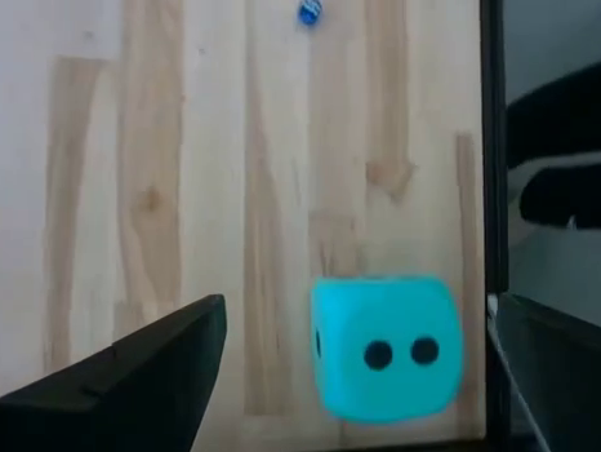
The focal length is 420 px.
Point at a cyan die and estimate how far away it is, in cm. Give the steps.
Location: (387, 333)
Edges: (386, 278), (386, 421)
Apparent span = 421 - 278 = 143 px
True span: about 7.8 cm
Depth = focal length * true span / apparent span = 420 * 7.8 / 143 = 22.9 cm
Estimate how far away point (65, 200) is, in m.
0.276
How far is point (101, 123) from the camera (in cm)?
28.2
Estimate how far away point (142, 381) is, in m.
0.067
